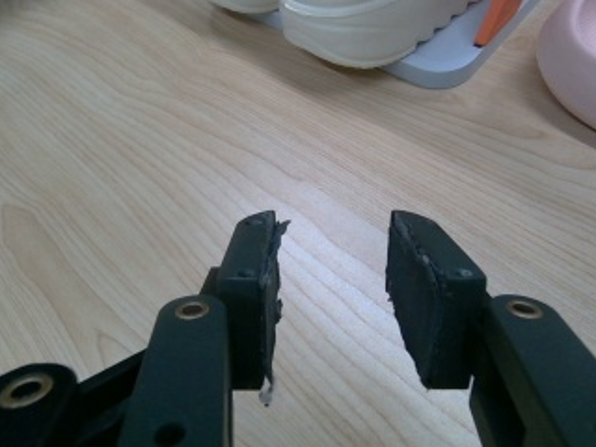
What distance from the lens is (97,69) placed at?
317 mm

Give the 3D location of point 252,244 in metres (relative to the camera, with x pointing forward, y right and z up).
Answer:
(0.088, -0.010, -0.005)

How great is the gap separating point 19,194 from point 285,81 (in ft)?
0.62

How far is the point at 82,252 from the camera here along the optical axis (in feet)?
0.75

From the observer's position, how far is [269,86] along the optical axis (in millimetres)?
268

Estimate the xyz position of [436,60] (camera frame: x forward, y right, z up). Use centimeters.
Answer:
(23.2, 8.0, 9.4)

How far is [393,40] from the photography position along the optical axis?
8.71 inches

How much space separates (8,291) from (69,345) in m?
0.06

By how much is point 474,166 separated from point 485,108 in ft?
0.13

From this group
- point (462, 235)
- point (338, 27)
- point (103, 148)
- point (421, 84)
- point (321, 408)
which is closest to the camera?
point (321, 408)

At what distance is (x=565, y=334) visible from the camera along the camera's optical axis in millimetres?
63

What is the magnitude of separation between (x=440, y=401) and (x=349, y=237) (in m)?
0.08

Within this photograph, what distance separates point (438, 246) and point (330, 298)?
107mm

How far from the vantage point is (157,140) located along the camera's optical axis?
263 millimetres

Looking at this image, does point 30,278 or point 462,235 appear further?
point 30,278

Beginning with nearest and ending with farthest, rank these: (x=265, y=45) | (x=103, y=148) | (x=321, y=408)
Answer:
(x=321, y=408), (x=103, y=148), (x=265, y=45)

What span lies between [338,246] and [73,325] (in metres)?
0.14

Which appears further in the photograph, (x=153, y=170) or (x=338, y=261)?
(x=153, y=170)

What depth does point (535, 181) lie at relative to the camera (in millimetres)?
194

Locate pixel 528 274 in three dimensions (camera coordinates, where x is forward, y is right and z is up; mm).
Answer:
(173, 99, -22)

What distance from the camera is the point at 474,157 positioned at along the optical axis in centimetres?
20.8

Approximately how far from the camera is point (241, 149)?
244mm

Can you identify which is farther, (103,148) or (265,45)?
(265,45)
